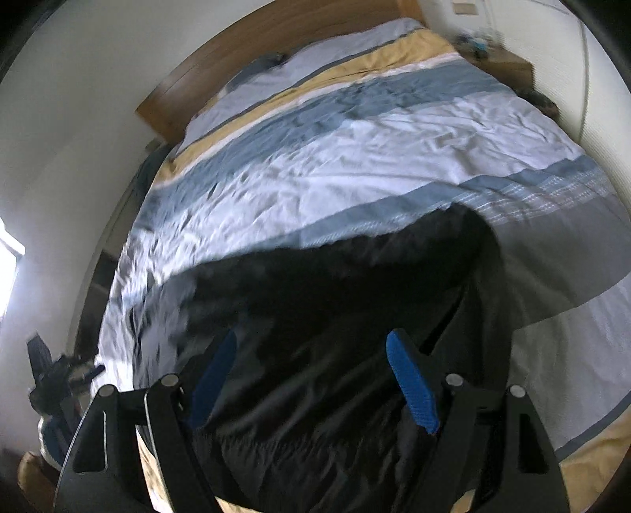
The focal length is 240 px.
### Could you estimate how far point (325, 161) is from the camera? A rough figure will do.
It's 53cm away.

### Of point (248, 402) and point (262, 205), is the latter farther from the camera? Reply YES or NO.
YES

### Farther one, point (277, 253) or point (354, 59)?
Point (354, 59), it's more distant.

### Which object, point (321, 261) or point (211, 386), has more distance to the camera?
Point (321, 261), I'd say.

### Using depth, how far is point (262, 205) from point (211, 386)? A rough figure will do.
Somewhere around 52cm.

